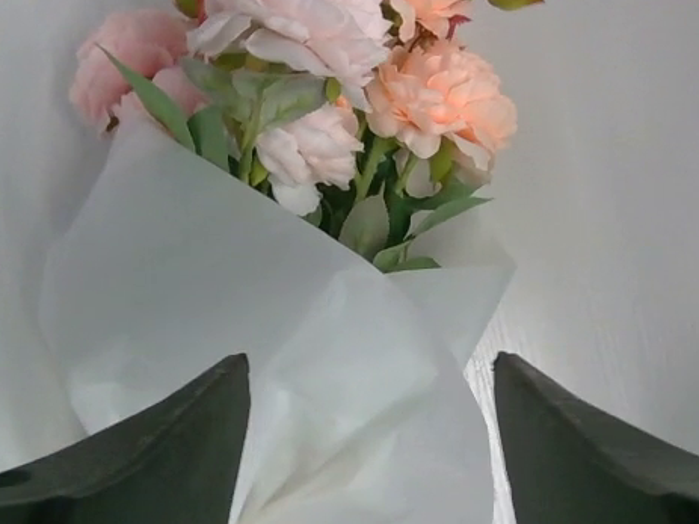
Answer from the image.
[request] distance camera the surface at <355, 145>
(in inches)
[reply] 10.0
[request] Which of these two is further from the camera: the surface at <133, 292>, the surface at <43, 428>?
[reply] surface at <43, 428>
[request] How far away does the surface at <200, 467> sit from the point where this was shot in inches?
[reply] 4.3
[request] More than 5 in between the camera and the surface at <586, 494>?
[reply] No.
